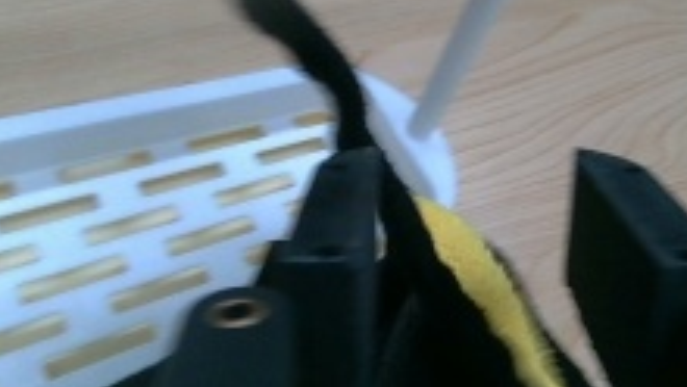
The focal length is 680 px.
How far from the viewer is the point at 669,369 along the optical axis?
0.247 ft

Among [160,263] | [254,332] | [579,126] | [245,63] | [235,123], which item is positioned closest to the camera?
[254,332]

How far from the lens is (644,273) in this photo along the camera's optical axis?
2.97 inches

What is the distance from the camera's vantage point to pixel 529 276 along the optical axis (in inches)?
8.04

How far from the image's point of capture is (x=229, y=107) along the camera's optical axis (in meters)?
0.18

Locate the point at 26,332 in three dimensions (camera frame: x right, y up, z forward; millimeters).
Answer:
(-65, -28, 147)

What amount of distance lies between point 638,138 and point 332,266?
219 mm

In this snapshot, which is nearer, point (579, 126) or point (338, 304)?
point (338, 304)

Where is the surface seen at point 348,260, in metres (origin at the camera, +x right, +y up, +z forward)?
(0.001, -0.007, 0.075)

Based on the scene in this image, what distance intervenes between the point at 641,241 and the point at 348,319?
3.5 centimetres

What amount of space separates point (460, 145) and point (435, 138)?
41mm

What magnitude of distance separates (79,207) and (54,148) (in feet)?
0.05

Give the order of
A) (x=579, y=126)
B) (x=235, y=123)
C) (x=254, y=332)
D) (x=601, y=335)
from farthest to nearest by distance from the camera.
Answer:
(x=579, y=126) → (x=235, y=123) → (x=601, y=335) → (x=254, y=332)

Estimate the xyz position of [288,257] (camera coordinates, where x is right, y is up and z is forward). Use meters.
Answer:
(-0.006, -0.007, 0.075)

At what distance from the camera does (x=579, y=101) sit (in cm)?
26.0

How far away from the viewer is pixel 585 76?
271 millimetres

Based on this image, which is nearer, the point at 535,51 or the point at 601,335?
the point at 601,335

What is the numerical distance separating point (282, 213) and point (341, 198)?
9.1 cm

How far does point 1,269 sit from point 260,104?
75 mm

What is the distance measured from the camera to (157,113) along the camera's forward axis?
0.17m

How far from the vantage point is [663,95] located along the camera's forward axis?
10.98 inches

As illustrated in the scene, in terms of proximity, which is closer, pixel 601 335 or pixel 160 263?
pixel 601 335

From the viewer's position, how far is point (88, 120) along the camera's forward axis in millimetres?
165
